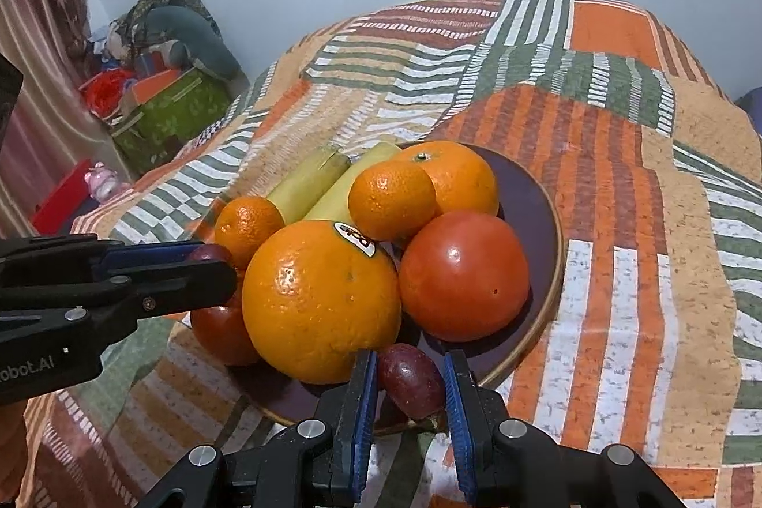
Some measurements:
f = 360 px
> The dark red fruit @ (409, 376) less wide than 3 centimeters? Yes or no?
Yes
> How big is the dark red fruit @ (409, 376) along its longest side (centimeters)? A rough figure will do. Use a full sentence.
The actual length of the dark red fruit @ (409, 376) is close to 3 centimeters.
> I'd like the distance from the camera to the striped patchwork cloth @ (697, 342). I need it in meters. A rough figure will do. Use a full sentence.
From the lens, the striped patchwork cloth @ (697, 342) is about 0.11 meters away.
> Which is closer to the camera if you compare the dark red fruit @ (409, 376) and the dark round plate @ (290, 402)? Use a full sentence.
Between the dark round plate @ (290, 402) and the dark red fruit @ (409, 376), the nearer to the camera turns out to be the dark red fruit.
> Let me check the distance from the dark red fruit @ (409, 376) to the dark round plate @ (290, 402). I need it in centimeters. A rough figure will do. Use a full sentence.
The dark red fruit @ (409, 376) and the dark round plate @ (290, 402) sit about 6 centimeters from each other.
